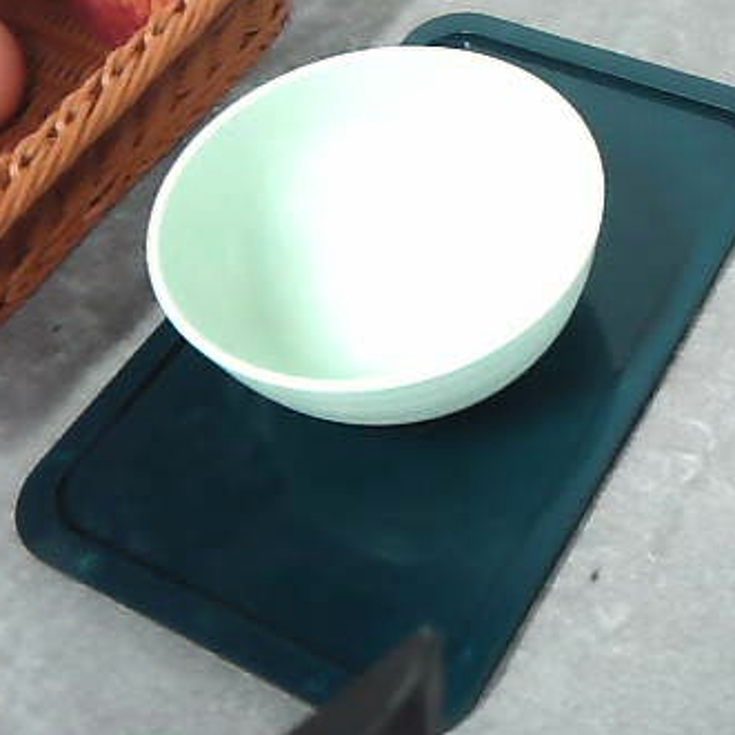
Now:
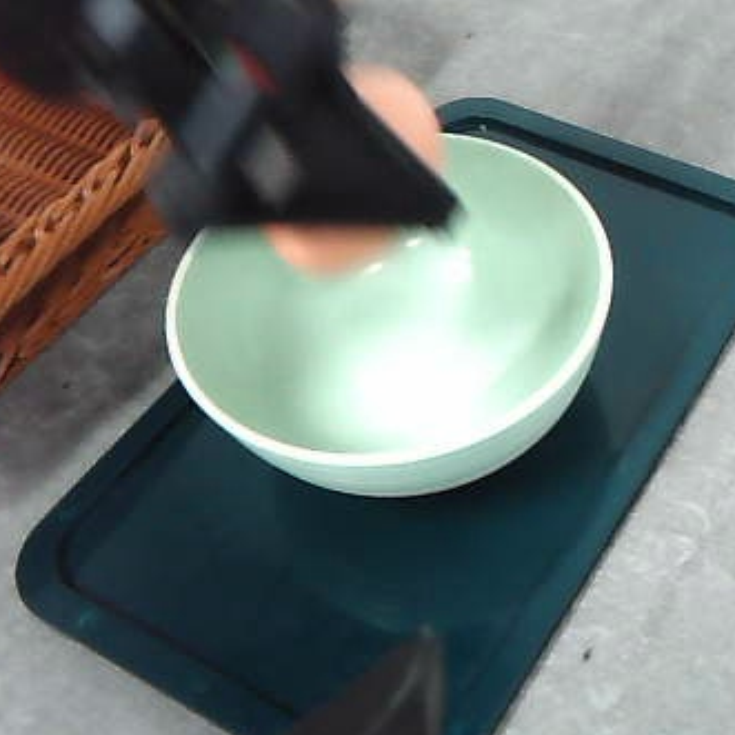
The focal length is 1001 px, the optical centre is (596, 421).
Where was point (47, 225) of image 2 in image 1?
[21, 161]
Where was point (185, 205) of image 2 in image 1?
moved
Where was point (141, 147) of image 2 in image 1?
[112, 76]
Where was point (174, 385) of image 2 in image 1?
[163, 322]
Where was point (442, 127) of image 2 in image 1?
[424, 44]
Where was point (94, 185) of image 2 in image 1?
[67, 118]
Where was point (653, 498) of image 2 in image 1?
[657, 416]
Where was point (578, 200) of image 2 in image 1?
[568, 114]
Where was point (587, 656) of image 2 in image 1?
[594, 576]
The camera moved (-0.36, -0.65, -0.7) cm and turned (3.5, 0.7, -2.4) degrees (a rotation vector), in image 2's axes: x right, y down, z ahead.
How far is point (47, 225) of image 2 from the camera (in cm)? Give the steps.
In image 1: (21, 161)
Lens distortion: small
Without the rotation = (21, 161) rotated by (-3.5, -0.7, 2.4) degrees = (23, 200)
Shift in y = 200 - 225 = -25 px
Pixels from centre = 200 - 421 = -221 px
Depth = (focal length * move down - pixels from centre * move ahead) / shift = (1001 * (-0.65) - (-221) * (-0.7)) / (-25) = (-650.65 - 154.7) / (-25) = -805.35 / (-25) = 32.2 cm
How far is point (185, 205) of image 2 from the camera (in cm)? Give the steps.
In image 1: it moved, so can't triangulate
Depth by eye ≈ 25.4 cm
